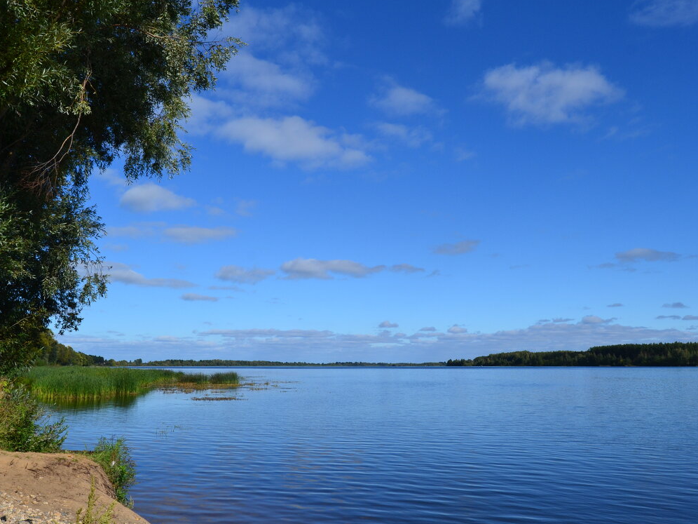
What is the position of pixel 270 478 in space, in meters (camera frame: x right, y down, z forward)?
(-2.79, 7.70, 19.96)

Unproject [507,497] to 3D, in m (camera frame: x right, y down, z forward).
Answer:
(4.96, 7.37, 17.73)

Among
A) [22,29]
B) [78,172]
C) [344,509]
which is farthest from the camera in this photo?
[78,172]

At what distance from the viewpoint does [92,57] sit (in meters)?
17.2

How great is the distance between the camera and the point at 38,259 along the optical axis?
1785 centimetres

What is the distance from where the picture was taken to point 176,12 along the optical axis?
18.6m

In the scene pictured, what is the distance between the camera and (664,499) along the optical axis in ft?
58.2

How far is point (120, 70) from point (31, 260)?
6720mm

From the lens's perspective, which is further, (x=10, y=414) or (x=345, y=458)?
(x=345, y=458)

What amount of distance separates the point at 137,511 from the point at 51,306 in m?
8.16

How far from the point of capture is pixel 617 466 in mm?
22658

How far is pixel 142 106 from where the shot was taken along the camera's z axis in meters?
19.1

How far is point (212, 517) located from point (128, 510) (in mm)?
3759

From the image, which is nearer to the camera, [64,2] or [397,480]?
[64,2]

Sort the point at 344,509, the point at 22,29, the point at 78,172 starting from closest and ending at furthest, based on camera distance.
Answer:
the point at 22,29, the point at 344,509, the point at 78,172

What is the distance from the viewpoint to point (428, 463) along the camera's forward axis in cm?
2323

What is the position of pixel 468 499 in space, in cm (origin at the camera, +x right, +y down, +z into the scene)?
(370, 736, 1756)

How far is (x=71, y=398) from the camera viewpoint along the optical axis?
47101 mm

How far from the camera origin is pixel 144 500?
16491mm

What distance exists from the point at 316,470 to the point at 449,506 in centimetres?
651

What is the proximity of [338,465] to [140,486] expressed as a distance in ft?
25.6

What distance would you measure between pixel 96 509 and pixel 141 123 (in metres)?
13.0

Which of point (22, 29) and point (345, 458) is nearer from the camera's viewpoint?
point (22, 29)
